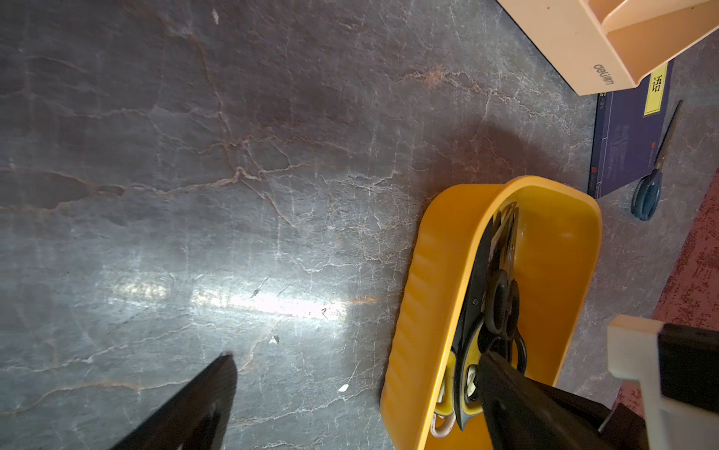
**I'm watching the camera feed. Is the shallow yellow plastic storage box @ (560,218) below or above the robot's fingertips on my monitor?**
above

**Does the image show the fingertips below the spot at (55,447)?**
no

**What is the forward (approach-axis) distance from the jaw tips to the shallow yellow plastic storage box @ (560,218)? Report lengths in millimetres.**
141

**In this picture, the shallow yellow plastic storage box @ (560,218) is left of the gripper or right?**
right

